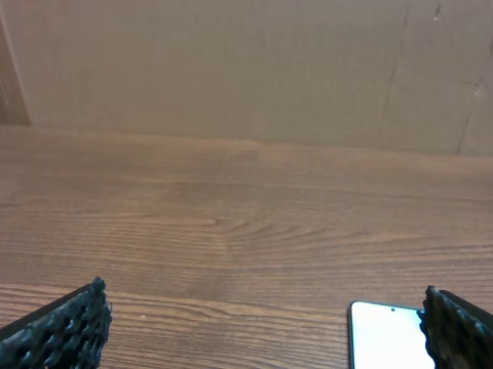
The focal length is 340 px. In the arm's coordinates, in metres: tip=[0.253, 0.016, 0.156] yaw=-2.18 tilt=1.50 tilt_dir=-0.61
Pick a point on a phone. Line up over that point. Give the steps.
Phone: at (385, 334)
Spot straight below the gripper: below the image
Offset right in the image ≈ 0.106 m
Offset up in the image ≈ 0.110 m
Image right, in the arm's axes = (cos(yaw), sin(yaw)) = (cos(-2.18), sin(-2.18)) = (-0.572, -0.820)
Image up, in the arm's axes = (-sin(yaw), cos(yaw)) = (0.820, -0.572)
Move = offset right × image right + offset up × image up = 0.106 × (-0.572, -0.820) + 0.110 × (0.820, -0.572) = (0.030, -0.150) m
New position = tip + move = (0.253, 0.016) + (0.030, -0.150) = (0.283, -0.134) m
Length of the move = √(0.030² + (-0.150)²) = 0.153 m
Lined up already (within 0.02 m)? 0.153 ≥ 0.02, so no
